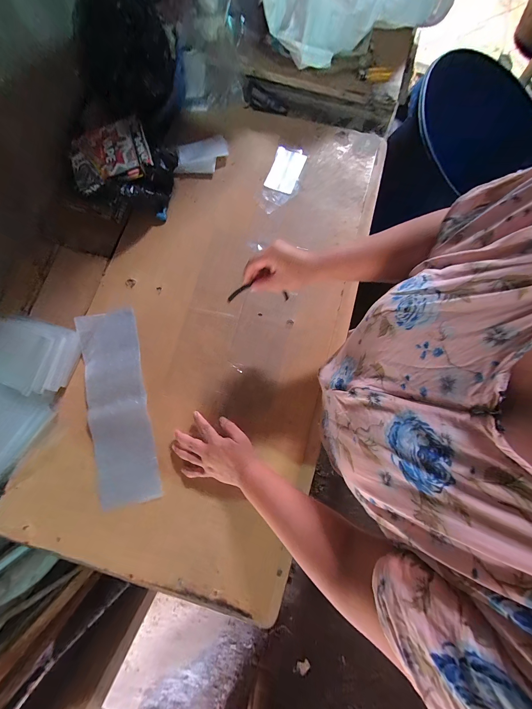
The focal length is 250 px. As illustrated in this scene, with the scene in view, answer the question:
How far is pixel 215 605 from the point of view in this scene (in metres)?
0.412

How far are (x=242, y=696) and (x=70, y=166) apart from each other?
80.43 inches

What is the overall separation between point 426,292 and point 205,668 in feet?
6.258

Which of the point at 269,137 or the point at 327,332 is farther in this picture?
the point at 269,137

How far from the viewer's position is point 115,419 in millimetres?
473

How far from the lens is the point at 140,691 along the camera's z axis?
1.169m

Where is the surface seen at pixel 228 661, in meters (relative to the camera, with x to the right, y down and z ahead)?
(-0.182, 1.495, 1.219)

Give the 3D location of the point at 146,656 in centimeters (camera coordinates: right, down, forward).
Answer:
(-57.8, 145.8, 120.5)

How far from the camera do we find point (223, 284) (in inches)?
21.12

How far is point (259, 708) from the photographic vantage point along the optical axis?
107.8 cm

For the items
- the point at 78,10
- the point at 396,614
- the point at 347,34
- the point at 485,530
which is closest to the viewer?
the point at 485,530

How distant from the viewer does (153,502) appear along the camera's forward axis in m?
0.447

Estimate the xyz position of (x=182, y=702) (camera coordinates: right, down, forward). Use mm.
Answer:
(-392, 1635, 1173)

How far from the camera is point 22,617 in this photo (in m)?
0.756

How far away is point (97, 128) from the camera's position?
0.522 metres

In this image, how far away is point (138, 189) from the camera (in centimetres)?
51.7

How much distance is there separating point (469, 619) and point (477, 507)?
0.073 meters

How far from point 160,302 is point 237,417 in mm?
291

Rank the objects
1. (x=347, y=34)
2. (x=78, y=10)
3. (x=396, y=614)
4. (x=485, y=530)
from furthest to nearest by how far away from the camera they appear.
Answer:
1. (x=347, y=34)
2. (x=78, y=10)
3. (x=396, y=614)
4. (x=485, y=530)

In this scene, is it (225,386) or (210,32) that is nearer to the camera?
(225,386)

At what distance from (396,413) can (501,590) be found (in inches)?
5.03

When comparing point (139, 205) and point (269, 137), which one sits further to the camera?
point (269, 137)

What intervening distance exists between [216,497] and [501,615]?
0.386m
